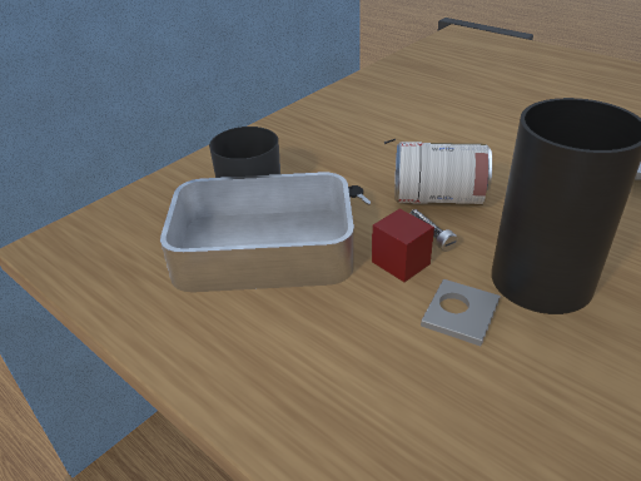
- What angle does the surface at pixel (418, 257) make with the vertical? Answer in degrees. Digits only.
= 0
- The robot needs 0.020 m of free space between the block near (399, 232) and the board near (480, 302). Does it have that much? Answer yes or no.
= yes
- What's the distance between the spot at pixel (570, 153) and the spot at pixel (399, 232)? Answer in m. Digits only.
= 0.185
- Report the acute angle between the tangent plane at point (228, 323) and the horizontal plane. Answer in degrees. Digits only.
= 0
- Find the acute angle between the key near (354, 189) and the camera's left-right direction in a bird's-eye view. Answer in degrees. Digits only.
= 60
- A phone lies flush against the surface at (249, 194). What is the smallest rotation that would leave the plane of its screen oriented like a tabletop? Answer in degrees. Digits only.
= 90
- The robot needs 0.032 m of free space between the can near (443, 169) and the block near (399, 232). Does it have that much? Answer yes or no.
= yes
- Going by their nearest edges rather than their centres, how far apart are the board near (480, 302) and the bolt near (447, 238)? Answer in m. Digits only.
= 0.049
